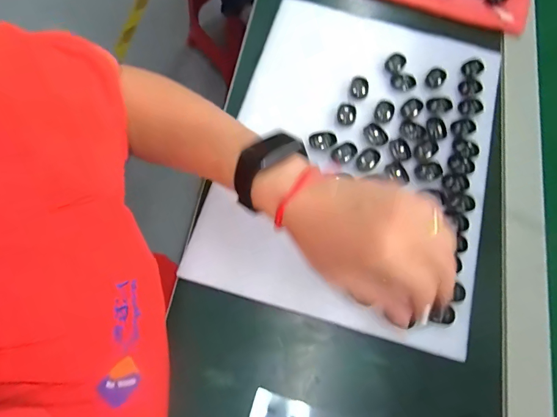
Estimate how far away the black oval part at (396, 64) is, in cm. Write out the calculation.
Opposite edges: (401, 54), (389, 72)
Physical size: about 2.4 cm
Apparent size = sqrt((401 - 389)^2 + (72 - 54)^2) = 22 px
Focal length: about 370 px
Distance = focal length * physical size / apparent size = 370 * 2.4 / 22 = 40.4 cm
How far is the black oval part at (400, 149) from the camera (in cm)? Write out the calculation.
Opposite edges: (400, 138), (400, 161)
Physical size: about 2.3 cm
Apparent size = 161 - 138 = 23 px
Distance = focal length * physical size / apparent size = 370 * 2.3 / 23 = 37.0 cm
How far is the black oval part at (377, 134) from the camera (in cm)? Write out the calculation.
Opposite edges: (367, 125), (383, 144)
Physical size: about 2.6 cm
Apparent size = sqrt((383 - 367)^2 + (144 - 125)^2) = 25 px
Distance = focal length * physical size / apparent size = 370 * 2.6 / 25 = 38.5 cm
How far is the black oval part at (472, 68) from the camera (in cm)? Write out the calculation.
Opposite edges: (460, 68), (484, 68)
Physical size: about 2.6 cm
Apparent size = 484 - 460 = 24 px
Distance = focal length * physical size / apparent size = 370 * 2.6 / 24 = 40.1 cm
